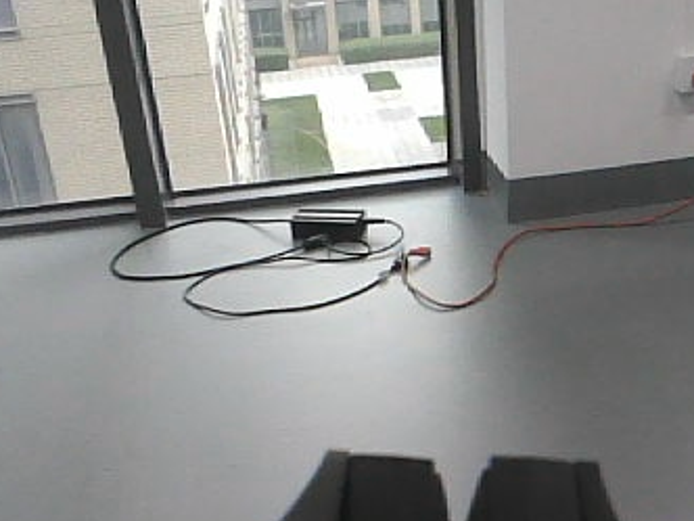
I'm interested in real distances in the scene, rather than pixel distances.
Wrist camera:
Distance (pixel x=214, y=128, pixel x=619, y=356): 132.5 centimeters
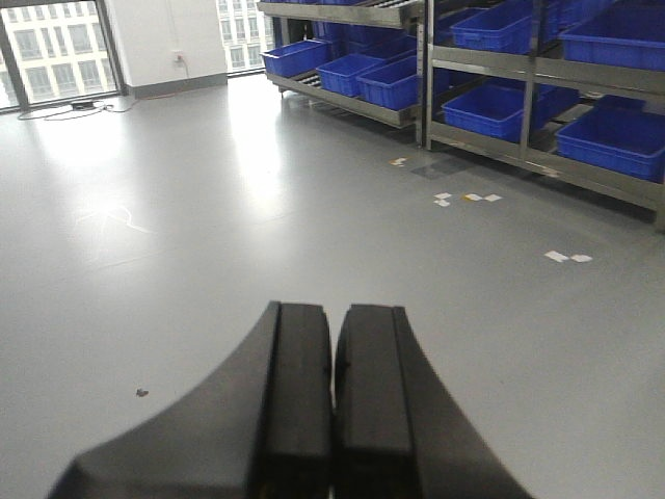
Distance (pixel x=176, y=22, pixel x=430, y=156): 279.9 centimeters
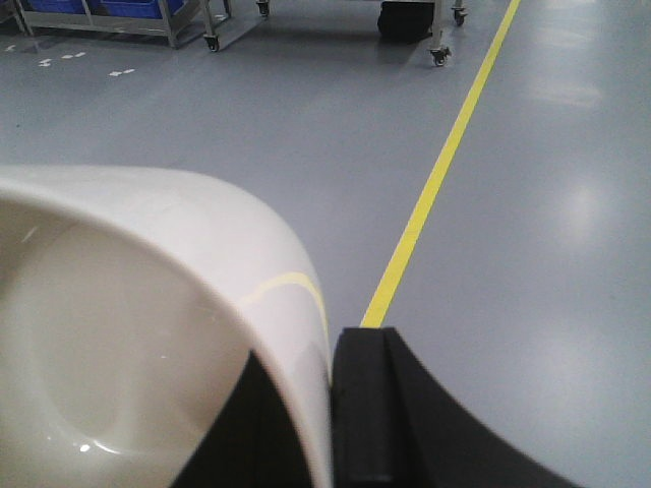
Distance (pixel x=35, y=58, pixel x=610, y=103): 329.6 centimeters
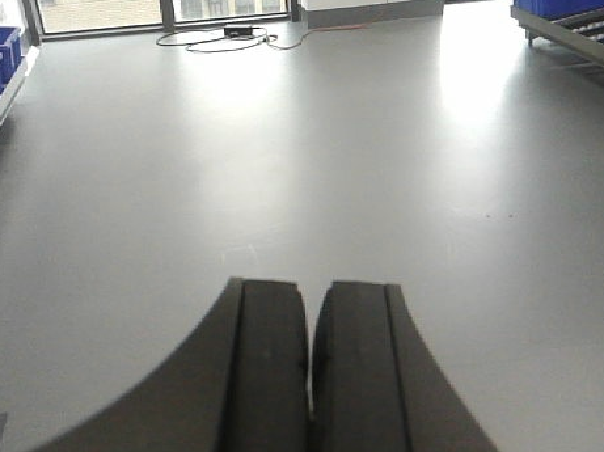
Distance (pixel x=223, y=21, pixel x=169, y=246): 263.7 centimeters
